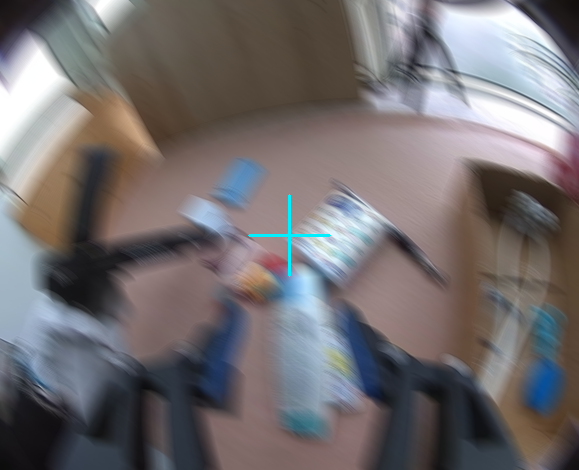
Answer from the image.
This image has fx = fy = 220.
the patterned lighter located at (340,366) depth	158 millimeters
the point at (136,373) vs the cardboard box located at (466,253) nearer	the point at (136,373)
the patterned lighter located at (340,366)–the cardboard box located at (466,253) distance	141 millimeters
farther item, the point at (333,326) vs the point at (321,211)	the point at (321,211)
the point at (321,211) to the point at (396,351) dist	188 millimeters
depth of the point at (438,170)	220 millimeters
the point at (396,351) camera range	73 millimeters
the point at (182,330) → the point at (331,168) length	270 millimeters
